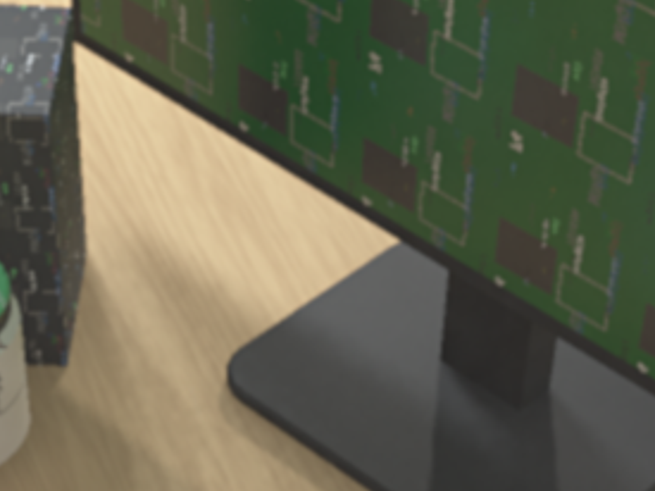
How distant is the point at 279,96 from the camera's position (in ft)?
3.398

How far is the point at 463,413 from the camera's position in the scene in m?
1.030

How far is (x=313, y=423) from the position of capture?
3.351 ft

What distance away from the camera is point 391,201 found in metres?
1.011

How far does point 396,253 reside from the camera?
1127mm
